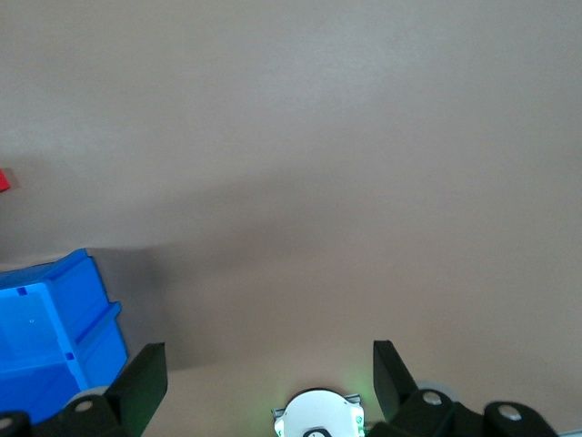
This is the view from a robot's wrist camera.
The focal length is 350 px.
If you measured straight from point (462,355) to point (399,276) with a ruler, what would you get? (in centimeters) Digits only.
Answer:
22.2
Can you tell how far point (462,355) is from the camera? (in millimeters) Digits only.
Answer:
695
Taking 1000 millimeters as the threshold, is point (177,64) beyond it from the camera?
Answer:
no
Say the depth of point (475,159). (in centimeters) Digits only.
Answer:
58.8
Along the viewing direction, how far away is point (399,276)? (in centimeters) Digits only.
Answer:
64.9
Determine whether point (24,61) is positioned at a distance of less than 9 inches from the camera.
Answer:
no
